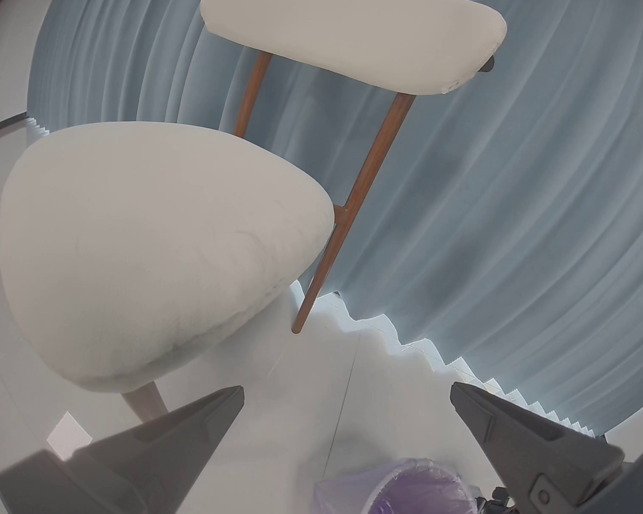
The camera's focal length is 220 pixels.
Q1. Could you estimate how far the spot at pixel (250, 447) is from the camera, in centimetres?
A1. 34.3

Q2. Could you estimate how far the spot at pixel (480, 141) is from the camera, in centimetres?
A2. 35.4

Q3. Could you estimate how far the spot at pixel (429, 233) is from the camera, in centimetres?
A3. 51.7

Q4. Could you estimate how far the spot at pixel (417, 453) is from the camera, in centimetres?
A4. 42.7

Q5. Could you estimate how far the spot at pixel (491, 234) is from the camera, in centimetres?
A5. 45.5

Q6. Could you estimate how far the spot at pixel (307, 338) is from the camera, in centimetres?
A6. 61.4

